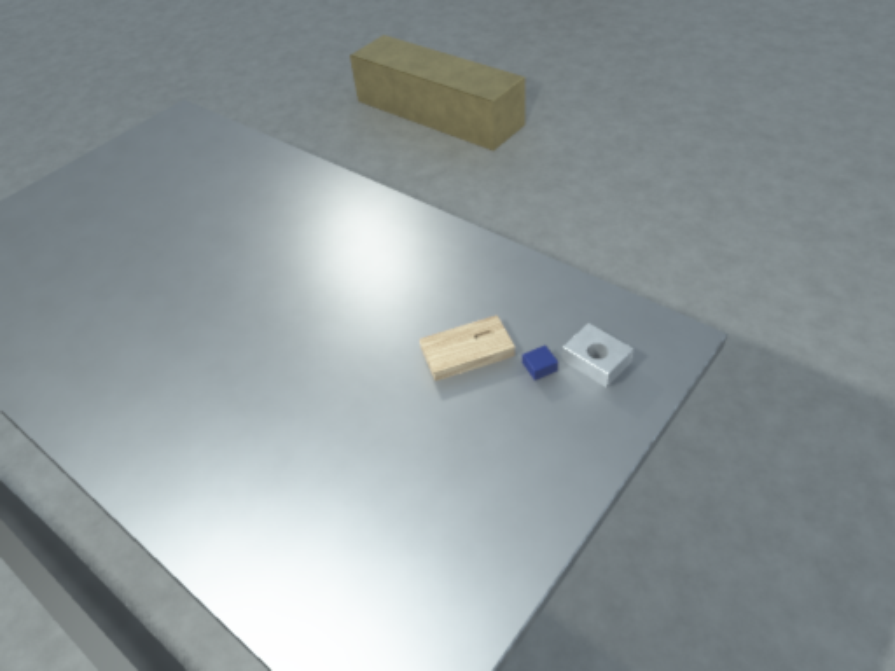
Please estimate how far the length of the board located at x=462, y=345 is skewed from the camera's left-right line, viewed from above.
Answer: About 19°.
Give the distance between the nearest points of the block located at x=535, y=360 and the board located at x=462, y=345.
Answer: About 0.6 inches.
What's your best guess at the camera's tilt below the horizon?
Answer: About 47°.
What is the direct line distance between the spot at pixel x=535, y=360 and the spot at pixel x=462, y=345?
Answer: About 3.9 inches.
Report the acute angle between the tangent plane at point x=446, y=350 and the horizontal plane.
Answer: About 0°.
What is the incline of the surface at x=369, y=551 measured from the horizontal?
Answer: About 0°.
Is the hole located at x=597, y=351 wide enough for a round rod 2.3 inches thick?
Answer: No.
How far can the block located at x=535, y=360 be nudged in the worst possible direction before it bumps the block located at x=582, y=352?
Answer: About 0.6 inches.
